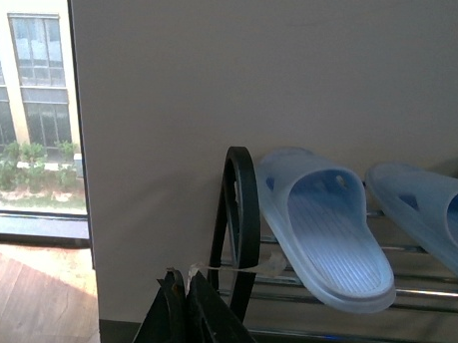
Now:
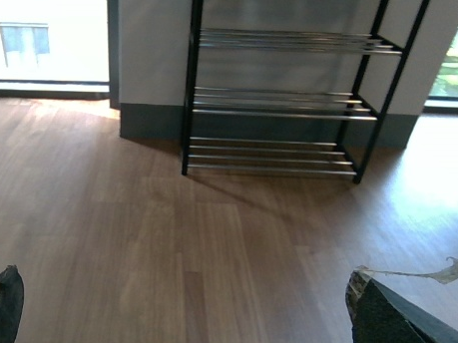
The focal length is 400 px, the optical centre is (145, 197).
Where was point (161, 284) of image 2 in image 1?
hidden
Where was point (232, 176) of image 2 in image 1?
hidden
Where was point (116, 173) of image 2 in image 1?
hidden
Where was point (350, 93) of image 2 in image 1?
hidden
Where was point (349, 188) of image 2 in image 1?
hidden
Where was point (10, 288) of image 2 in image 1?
on the gripper
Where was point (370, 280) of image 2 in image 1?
on the gripper
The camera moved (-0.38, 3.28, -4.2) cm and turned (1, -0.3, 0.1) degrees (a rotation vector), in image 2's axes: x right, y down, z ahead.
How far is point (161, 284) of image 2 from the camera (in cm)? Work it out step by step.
In image 1: hidden, so can't triangulate
Depth ≈ 76.6 cm
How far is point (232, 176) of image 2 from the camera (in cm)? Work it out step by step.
In image 1: hidden, so can't triangulate
Depth ≈ 112.2 cm
